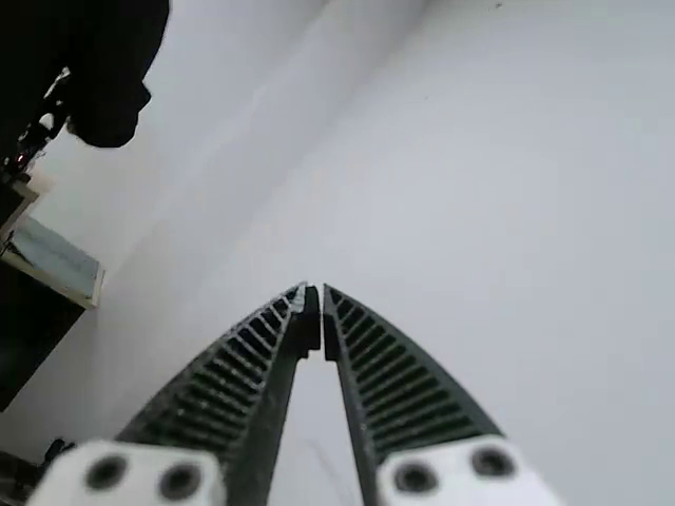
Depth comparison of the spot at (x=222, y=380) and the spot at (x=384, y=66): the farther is the spot at (x=384, y=66).
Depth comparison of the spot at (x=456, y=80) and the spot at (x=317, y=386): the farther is the spot at (x=456, y=80).
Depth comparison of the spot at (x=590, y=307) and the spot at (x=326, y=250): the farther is the spot at (x=326, y=250).
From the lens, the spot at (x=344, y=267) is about 1.008 m away.
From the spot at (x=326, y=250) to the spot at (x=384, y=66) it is 0.670 m.
